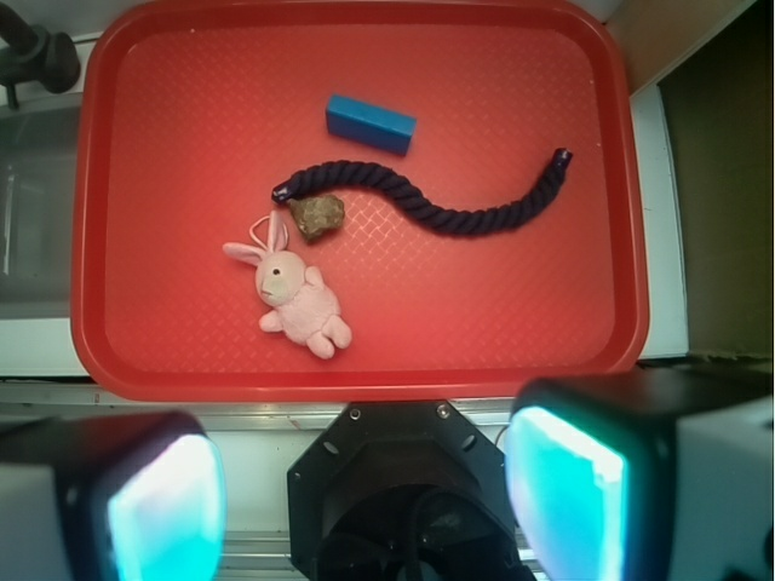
max dimension of the blue block: 5.9 centimetres
the blue block real width: 2.7 centimetres
the brown stone measured width: 3.4 centimetres
3D distance between the red tray at (362, 385) and the pink bunny at (294, 291): 7.7 centimetres
depth of the pink bunny: 25.4 centimetres
